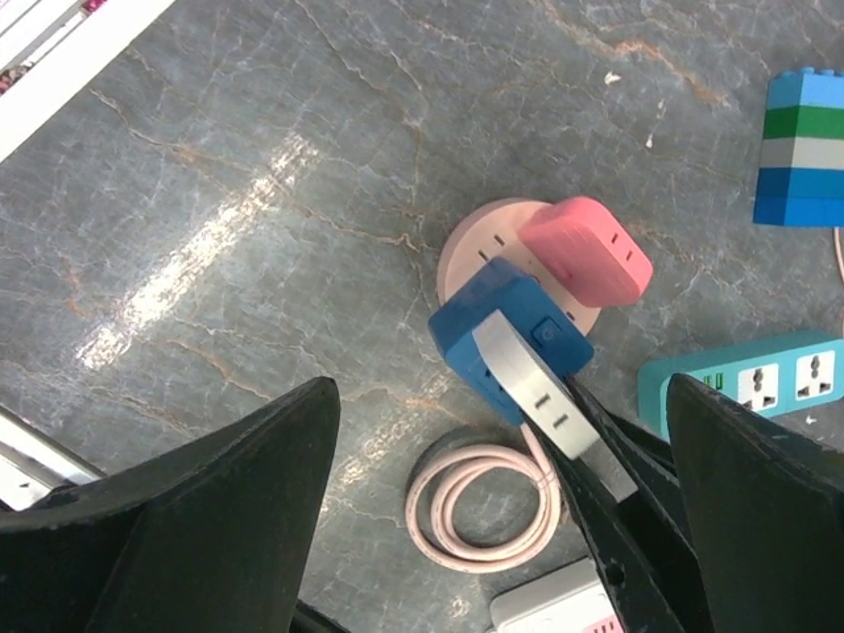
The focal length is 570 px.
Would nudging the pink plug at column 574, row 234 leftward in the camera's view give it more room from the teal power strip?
Yes

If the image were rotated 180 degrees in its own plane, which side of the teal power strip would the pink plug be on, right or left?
Right

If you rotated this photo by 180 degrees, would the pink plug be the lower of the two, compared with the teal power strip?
Yes

